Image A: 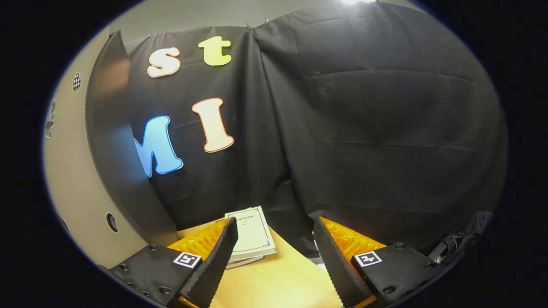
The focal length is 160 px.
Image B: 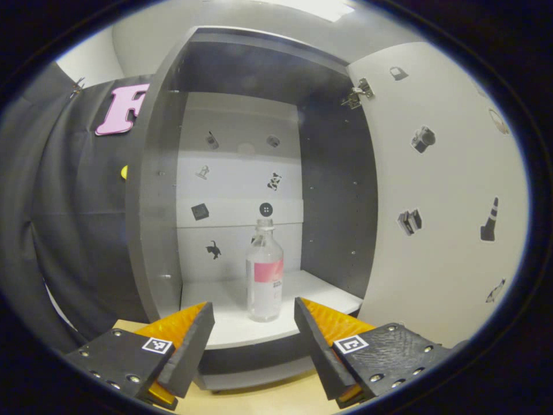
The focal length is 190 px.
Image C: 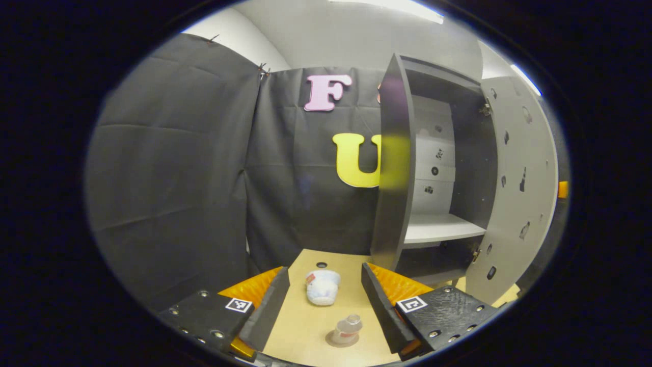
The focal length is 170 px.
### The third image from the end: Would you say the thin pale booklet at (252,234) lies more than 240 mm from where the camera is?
yes

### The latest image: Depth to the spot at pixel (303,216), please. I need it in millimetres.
Approximately 889 mm.

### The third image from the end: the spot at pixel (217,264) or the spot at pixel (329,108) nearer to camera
The spot at pixel (217,264) is nearer.

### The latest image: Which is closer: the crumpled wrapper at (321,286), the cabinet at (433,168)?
The crumpled wrapper is in front.

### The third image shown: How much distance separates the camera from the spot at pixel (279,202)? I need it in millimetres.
About 883 mm.

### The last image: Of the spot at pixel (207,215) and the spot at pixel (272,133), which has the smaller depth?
The spot at pixel (207,215) is the nearer one.

